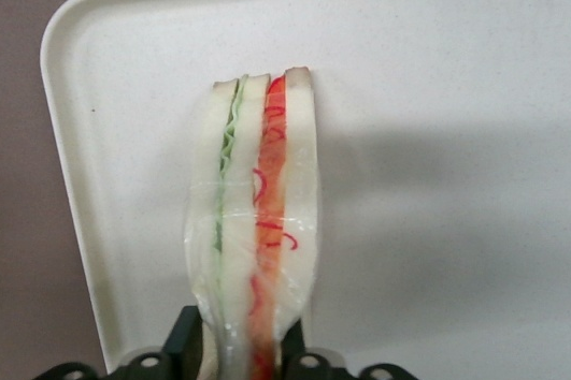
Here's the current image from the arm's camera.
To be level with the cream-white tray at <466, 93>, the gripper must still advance 1.9 inches.
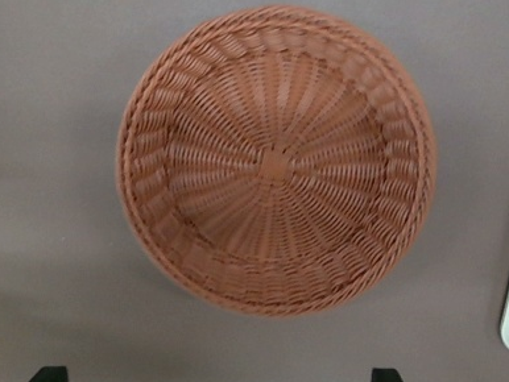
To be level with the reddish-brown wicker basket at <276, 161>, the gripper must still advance 14.2 inches.
